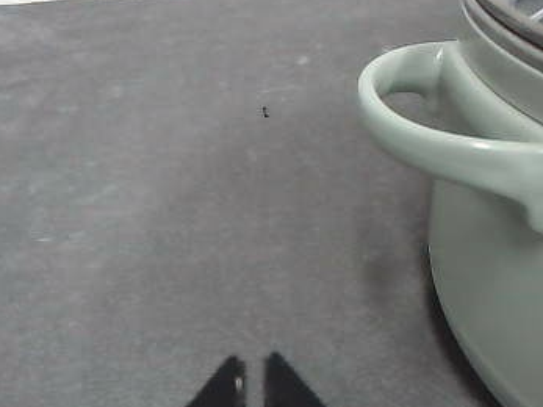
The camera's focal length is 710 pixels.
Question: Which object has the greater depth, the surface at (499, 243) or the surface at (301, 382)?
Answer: the surface at (499, 243)

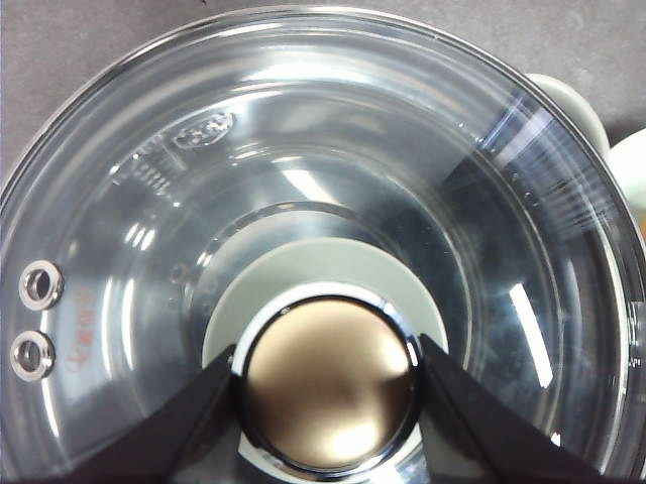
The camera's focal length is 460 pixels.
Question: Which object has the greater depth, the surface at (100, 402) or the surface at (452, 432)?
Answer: the surface at (100, 402)

